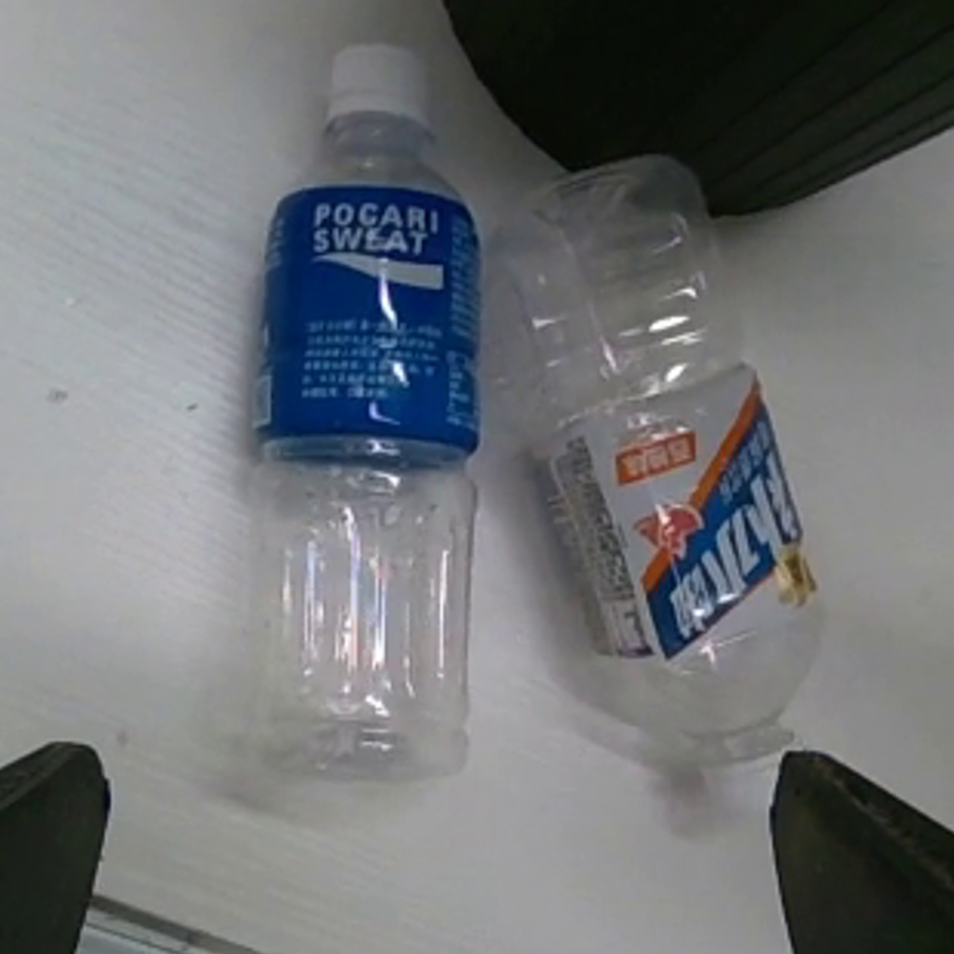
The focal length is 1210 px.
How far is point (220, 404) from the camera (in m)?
0.372
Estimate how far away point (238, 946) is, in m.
0.378
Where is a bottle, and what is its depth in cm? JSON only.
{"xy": [364, 490], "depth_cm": 33.5}
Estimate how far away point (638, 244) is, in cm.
33.9
